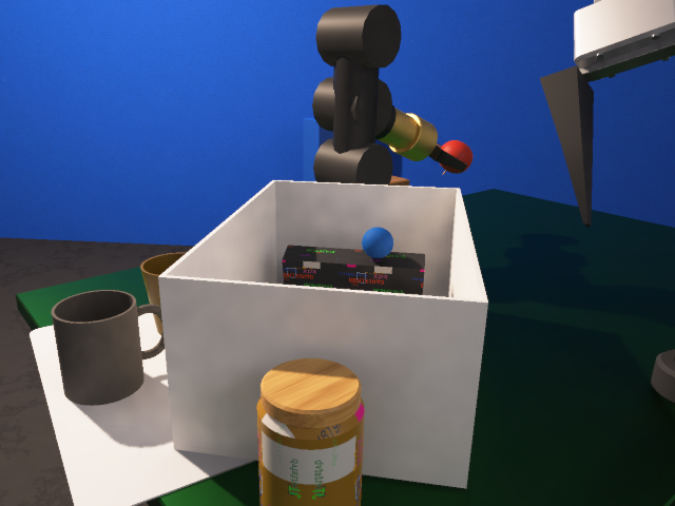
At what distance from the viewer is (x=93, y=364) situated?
562mm

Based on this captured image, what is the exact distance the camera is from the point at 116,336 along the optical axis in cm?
56.6

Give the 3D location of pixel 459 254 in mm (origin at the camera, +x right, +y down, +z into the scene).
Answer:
(139, 2, 665)

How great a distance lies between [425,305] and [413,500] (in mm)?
167

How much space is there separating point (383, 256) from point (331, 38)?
34.6 cm

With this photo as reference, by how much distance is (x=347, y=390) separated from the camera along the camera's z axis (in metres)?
0.411

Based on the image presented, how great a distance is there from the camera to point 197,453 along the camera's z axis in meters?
0.513

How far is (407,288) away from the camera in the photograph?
0.731 metres

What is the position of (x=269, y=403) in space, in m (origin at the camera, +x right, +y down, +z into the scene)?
(-0.048, 0.105, 0.398)

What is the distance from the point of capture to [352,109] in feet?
2.814

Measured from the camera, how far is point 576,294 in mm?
886

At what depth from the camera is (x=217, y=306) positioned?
0.462 metres

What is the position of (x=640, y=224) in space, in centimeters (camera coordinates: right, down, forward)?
(64.6, -6.2, 125.8)

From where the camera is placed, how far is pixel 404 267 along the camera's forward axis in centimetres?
71.7

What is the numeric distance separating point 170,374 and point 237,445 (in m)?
0.088

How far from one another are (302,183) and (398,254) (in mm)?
175

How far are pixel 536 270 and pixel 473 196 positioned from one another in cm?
51.9
